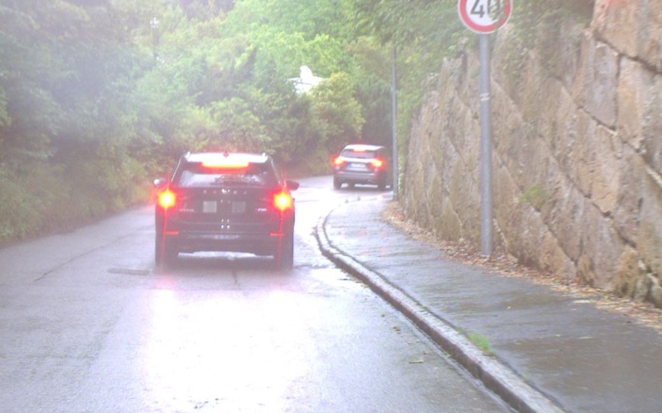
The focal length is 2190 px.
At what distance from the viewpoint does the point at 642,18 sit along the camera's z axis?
1860cm

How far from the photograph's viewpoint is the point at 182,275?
24130 mm

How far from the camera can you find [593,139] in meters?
20.8

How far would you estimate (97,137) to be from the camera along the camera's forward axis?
46767mm

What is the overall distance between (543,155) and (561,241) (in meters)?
2.07

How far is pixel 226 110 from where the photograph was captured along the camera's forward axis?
76.9 m

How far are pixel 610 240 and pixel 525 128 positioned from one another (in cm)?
618

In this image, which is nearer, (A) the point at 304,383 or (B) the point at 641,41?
(A) the point at 304,383

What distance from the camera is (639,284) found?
17.9 metres

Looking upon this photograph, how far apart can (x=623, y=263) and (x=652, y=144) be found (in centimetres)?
138

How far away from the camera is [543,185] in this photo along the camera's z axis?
24.0 metres

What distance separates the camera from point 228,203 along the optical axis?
86.6 feet

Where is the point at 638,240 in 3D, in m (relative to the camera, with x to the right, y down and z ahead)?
(2.54, 0.28, 18.28)

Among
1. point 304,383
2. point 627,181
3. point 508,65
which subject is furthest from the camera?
point 508,65

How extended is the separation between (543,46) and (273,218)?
478cm

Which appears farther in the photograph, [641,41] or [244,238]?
[244,238]

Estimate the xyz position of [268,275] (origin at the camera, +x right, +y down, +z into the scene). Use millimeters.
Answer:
(-699, 775, 24573)

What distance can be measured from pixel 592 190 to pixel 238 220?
6553 mm

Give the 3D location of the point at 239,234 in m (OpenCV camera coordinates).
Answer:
(-1.10, 0.34, 26.34)

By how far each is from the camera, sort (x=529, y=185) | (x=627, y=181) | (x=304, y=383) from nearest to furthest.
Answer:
(x=304, y=383), (x=627, y=181), (x=529, y=185)

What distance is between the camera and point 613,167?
19.7m

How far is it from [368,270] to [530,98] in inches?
112
